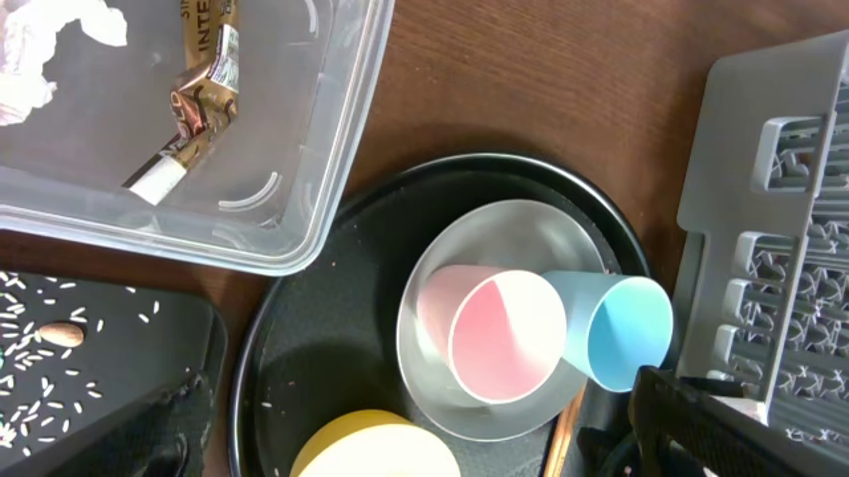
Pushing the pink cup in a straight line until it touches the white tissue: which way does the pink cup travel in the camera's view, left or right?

left

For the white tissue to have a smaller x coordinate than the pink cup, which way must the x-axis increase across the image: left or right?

right

